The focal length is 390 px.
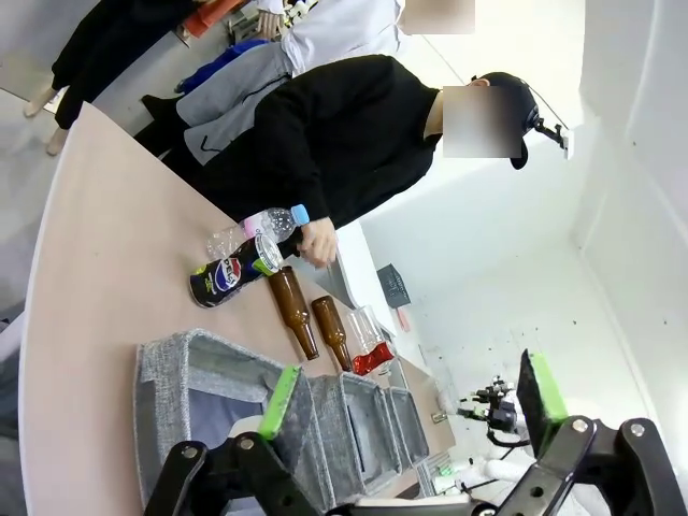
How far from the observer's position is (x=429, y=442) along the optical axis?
6.785 ft

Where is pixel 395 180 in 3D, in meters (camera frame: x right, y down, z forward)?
(0.126, -0.208, 0.946)

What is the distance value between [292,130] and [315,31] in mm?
538

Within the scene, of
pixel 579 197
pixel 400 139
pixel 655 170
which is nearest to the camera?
pixel 400 139

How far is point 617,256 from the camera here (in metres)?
2.558

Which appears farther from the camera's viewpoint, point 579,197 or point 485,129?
point 579,197

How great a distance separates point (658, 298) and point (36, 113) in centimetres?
376.9

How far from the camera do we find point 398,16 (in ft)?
3.614

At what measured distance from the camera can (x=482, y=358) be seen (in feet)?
11.305

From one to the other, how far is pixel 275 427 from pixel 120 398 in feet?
1.050

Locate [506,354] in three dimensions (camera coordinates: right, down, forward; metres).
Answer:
(1.517, 0.843, 3.360)

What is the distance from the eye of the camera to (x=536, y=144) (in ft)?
6.891

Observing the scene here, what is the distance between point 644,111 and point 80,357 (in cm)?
232.7

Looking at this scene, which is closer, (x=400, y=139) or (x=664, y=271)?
(x=400, y=139)

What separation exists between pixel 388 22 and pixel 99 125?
0.997 meters

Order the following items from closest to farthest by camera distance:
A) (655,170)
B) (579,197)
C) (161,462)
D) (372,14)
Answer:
(161,462)
(372,14)
(655,170)
(579,197)

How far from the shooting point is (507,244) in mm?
3272

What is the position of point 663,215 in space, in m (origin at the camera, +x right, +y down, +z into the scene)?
(1.883, -0.285, 1.731)

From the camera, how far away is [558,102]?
200.9 centimetres

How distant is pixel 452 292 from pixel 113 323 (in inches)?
142.62

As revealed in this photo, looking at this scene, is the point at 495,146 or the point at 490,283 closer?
the point at 495,146

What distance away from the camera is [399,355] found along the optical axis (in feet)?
7.227

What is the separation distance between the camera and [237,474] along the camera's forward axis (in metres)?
0.090
